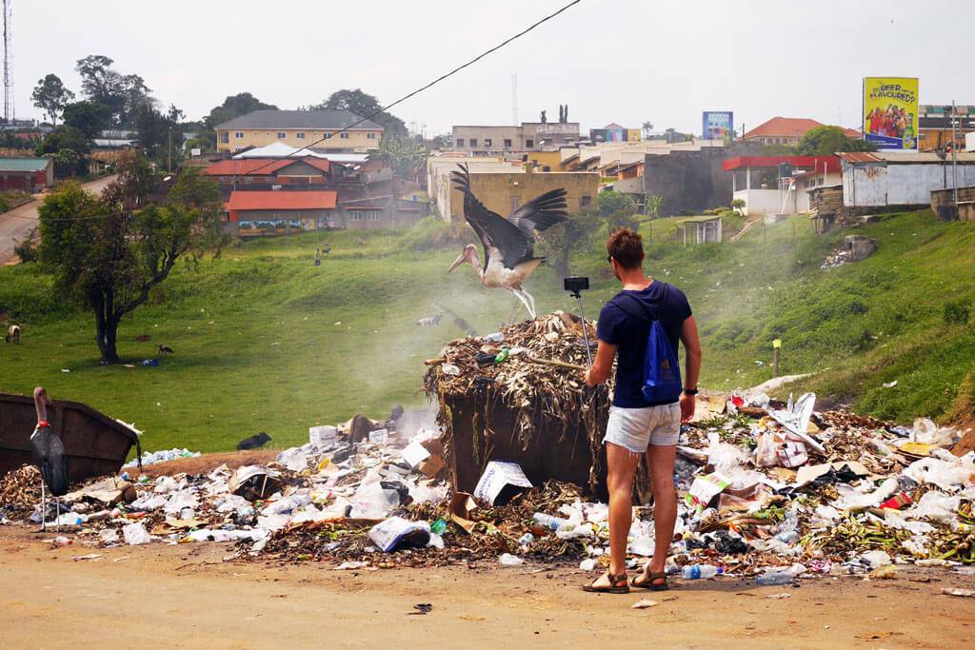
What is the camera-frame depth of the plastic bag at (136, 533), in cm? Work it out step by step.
Edge pixels: (122, 536), (151, 536)
Actual size parallel to the image plane ≈ 21.4 cm
Apparent size = 151 − 122 = 29 px
Focal length ≈ 1000 px
Distance from the camera = focal length × actual size / apparent size = 1000 × 21.4 / 29 = 737.9 cm
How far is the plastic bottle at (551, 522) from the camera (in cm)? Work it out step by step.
Edge pixels: (532, 516), (562, 525)
Actual size parallel to the image plane ≈ 21.3 cm
Apparent size = √((562 − 532)² + (525 − 516)²) = 31 px
Distance from the camera = focal length × actual size / apparent size = 1000 × 21.3 / 31 = 687.1 cm
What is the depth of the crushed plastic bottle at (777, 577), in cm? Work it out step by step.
Edge pixels: (755, 579), (794, 577)
Actual size parallel to the image plane ≈ 21.4 cm
Apparent size = √((794 − 755)² + (579 − 577)²) = 39 px
Distance from the camera = focal length × actual size / apparent size = 1000 × 21.4 / 39 = 548.7 cm
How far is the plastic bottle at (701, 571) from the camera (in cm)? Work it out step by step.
Edge pixels: (681, 572), (721, 571)
Actual size parallel to the image plane ≈ 22.5 cm
Apparent size = √((721 − 681)² + (572 − 571)²) = 40 px
Distance from the camera = focal length × actual size / apparent size = 1000 × 22.5 / 40 = 562.5 cm
